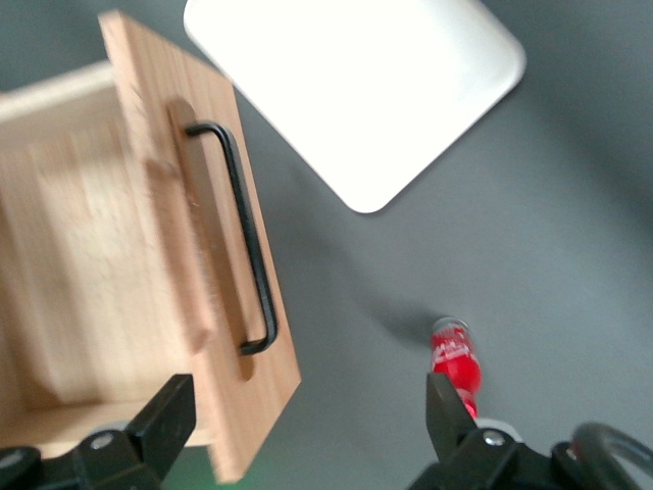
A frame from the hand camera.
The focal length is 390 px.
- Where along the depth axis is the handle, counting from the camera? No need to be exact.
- 27 cm
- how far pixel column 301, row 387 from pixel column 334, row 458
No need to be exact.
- 12 cm
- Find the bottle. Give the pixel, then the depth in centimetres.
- column 455, row 362, 43 cm
